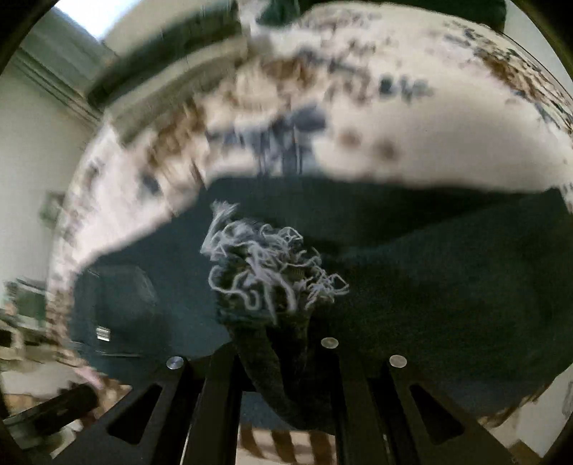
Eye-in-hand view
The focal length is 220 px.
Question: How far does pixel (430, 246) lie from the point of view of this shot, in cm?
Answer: Depth: 15.6 centimeters.

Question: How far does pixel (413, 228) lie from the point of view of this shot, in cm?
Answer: Depth: 16.4 centimeters.

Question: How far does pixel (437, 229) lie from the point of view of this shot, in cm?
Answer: Depth: 15.9 centimeters.

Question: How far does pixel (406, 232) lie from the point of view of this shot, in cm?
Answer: Depth: 16.4 centimeters.

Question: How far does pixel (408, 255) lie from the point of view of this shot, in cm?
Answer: Depth: 15.8 centimeters.

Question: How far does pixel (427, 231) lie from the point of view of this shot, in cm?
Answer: Depth: 16.0 centimeters.

